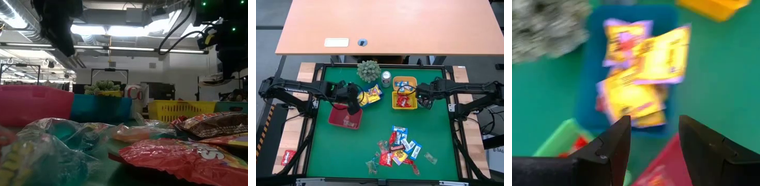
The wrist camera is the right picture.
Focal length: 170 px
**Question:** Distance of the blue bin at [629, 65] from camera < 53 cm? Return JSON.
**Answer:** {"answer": true}

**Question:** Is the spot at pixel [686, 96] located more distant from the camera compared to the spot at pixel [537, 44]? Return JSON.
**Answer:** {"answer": true}

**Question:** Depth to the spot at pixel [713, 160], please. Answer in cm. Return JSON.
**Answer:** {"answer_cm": 7}

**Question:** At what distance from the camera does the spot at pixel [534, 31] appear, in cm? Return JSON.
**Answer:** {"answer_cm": 22}

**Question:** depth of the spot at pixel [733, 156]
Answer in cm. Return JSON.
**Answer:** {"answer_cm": 6}

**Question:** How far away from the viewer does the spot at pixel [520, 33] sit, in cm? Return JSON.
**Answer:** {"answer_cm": 22}

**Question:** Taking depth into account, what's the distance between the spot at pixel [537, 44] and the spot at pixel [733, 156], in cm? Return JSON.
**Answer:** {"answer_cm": 24}

